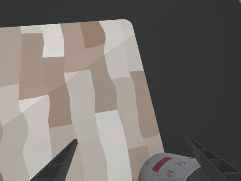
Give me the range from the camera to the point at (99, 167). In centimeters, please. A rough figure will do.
About 22 centimetres
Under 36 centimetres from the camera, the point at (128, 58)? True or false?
True
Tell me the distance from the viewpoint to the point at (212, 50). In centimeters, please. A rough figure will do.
About 30 centimetres
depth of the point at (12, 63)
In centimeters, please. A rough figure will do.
About 24 centimetres
